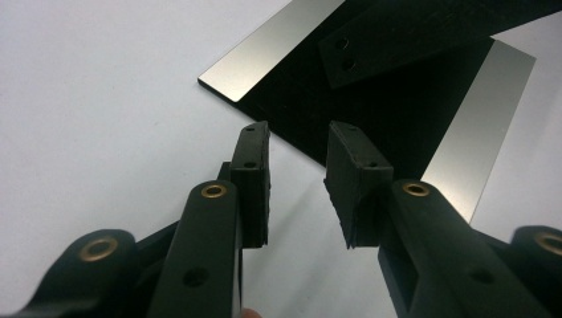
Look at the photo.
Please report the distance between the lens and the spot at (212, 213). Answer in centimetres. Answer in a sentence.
The distance between the lens and the spot at (212, 213) is 6.7 centimetres.
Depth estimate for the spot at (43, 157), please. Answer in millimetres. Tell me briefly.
The spot at (43, 157) sits 139 millimetres from the camera.
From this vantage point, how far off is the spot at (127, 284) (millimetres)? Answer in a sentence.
The camera is separated from the spot at (127, 284) by 56 millimetres.
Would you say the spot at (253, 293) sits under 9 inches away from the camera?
Yes
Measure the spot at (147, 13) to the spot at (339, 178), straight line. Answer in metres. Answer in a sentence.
The actual distance between the spot at (147, 13) and the spot at (339, 178) is close to 0.181 metres.
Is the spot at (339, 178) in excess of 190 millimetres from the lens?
No
